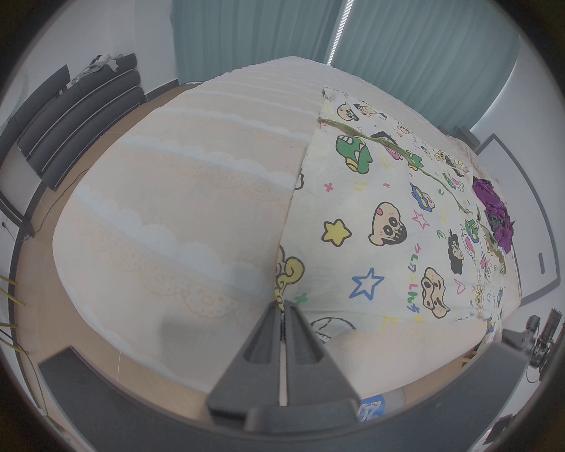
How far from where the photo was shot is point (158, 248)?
7.5 centimetres

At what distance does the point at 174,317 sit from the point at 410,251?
173 mm

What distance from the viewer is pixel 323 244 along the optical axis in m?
0.095

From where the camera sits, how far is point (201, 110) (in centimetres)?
15.6

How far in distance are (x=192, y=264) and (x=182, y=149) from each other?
107mm

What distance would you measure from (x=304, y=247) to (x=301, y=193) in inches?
1.62

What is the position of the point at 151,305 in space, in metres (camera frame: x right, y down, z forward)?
(-0.071, 0.043, 0.061)

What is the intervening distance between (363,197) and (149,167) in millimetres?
185

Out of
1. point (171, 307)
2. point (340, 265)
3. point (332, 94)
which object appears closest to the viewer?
point (171, 307)

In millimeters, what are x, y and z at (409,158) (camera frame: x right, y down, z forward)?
(188, -100, 173)

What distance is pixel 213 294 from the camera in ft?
0.238

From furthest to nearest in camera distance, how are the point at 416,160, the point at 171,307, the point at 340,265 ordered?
1. the point at 416,160
2. the point at 340,265
3. the point at 171,307

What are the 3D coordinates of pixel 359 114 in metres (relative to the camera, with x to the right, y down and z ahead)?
(0.131, -0.189, 0.205)

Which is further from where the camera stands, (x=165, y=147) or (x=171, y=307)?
(x=165, y=147)

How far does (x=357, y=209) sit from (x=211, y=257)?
4.28 inches

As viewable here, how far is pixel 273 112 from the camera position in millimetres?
177

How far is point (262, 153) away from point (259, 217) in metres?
0.068

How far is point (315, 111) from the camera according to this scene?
204mm

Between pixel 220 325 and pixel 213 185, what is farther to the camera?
pixel 213 185

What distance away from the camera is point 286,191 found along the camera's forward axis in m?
0.112

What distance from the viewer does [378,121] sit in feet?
0.766

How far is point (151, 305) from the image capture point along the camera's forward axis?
0.061 metres
